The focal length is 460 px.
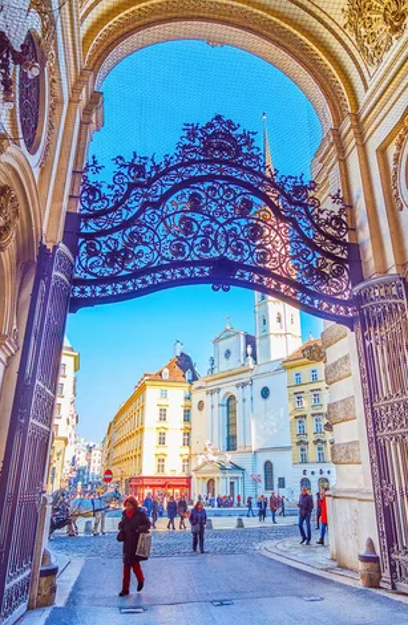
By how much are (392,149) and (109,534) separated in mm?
16561

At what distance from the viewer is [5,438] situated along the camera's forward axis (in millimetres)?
4831

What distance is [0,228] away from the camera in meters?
4.40

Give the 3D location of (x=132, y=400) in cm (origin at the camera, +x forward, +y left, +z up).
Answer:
(5583, 849, -1041)

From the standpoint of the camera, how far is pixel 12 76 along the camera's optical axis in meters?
3.65

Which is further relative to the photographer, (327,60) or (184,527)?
(184,527)

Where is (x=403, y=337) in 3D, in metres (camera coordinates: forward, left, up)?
(6.05, -2.67, -0.33)

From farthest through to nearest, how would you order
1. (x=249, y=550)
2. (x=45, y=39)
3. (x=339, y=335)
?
(x=249, y=550) → (x=339, y=335) → (x=45, y=39)

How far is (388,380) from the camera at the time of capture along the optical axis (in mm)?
6191

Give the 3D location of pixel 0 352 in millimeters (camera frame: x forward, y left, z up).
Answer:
(4855, 2084, -404)

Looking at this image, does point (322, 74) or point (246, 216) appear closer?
point (246, 216)

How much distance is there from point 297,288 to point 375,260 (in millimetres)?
1337

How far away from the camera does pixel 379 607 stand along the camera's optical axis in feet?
16.1

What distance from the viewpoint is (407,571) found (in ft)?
18.1

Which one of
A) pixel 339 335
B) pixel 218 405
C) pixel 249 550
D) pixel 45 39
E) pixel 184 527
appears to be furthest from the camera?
pixel 218 405

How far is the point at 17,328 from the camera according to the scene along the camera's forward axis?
5.26 meters

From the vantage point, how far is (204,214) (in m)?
6.99

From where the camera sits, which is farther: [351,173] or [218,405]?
[218,405]

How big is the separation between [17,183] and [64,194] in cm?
182

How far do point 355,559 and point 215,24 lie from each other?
9457mm

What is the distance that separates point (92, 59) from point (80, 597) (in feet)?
26.2

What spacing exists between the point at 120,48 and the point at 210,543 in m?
12.9

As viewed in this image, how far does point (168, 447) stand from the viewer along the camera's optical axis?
47844mm
